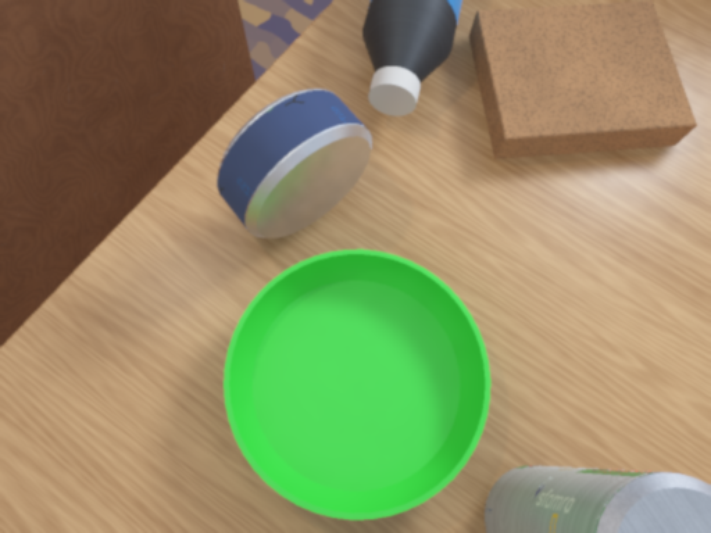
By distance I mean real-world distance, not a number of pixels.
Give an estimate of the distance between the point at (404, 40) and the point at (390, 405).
21 cm

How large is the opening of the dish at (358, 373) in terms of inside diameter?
13 cm

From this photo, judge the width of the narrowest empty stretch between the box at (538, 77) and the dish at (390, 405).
10 cm

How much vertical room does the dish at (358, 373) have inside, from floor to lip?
2 cm

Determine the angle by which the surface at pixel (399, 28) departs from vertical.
59°

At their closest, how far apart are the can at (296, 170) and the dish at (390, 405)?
2 cm

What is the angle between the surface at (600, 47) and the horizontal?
0°

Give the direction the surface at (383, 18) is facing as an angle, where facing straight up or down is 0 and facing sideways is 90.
46°

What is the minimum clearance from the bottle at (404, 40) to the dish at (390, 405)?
10 cm

